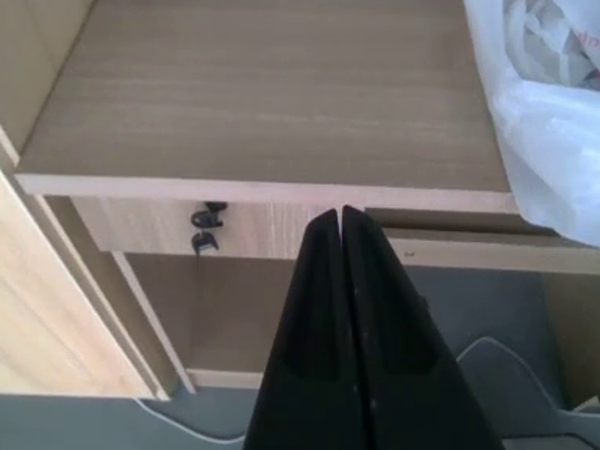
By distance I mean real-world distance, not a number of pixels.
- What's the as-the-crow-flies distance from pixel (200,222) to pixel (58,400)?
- 0.805 meters.
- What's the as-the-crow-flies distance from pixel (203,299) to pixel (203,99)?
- 0.611 meters.
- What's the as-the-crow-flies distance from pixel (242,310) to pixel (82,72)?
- 0.616 meters.
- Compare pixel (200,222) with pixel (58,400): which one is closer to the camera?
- Pixel (200,222).
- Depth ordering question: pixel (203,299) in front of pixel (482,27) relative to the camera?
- No.
